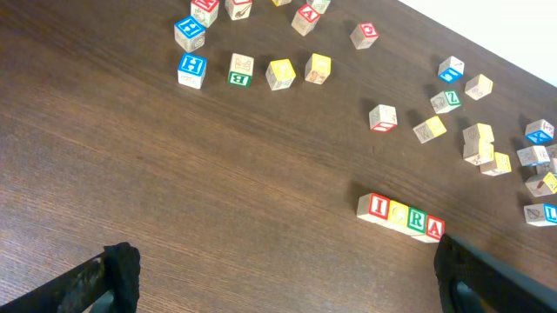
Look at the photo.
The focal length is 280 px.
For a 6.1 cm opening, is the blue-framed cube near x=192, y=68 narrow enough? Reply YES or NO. YES
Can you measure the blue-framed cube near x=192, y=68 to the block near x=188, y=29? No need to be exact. 6 cm
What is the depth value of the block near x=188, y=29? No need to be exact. 38 cm
